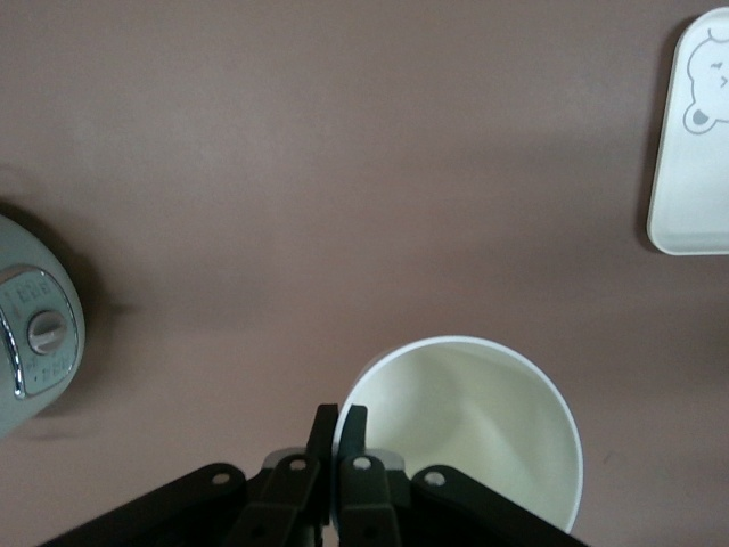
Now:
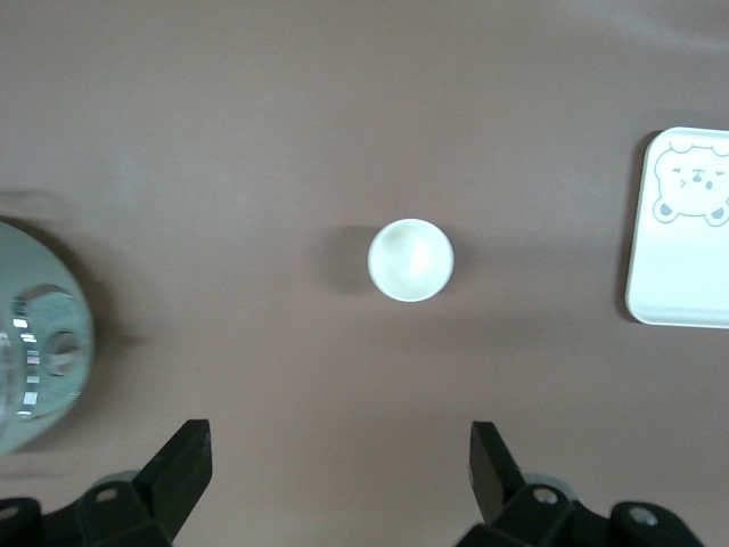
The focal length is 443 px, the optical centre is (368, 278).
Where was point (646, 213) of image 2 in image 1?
[675, 124]
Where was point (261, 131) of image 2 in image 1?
[216, 73]
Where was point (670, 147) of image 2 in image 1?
[709, 36]
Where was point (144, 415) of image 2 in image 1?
[147, 379]
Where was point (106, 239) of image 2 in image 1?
[77, 209]
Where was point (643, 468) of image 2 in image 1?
[664, 406]
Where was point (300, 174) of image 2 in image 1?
[265, 119]
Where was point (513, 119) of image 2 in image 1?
[506, 23]
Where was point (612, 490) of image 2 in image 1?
[630, 428]
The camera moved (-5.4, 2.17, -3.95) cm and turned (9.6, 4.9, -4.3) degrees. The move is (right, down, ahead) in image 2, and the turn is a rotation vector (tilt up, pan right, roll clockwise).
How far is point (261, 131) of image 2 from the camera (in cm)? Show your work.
In image 1: (216, 73)
Lens distortion: small
Without the rotation = (216, 73) rotated by (-9.6, -4.9, 4.3) degrees = (196, 141)
Shift in x = 196 - 261 = -65 px
Pixels from centre = 196 - 368 = -172 px
Depth = (focal length * move right - pixels from centre * move ahead) / shift = (443 * (-5.4) - (-172) * (-3.95)) / (-65) = (-2392.2 - 679.4) / (-65) = -3071.6 / (-65) = 47.3 cm
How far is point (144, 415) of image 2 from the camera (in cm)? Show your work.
In image 1: (147, 379)
Lens distortion: small
Without the rotation = (147, 379) rotated by (-9.6, -4.9, 4.3) degrees = (73, 448)
Shift in x = 73 - 144 = -71 px
Pixels from centre = 73 - 368 = -295 px
Depth = (focal length * move right - pixels from centre * move ahead) / shift = (443 * (-5.4) - (-295) * (-3.95)) / (-71) = (-2392.2 - 1165.25) / (-71) = -3557.45 / (-71) = 50.1 cm
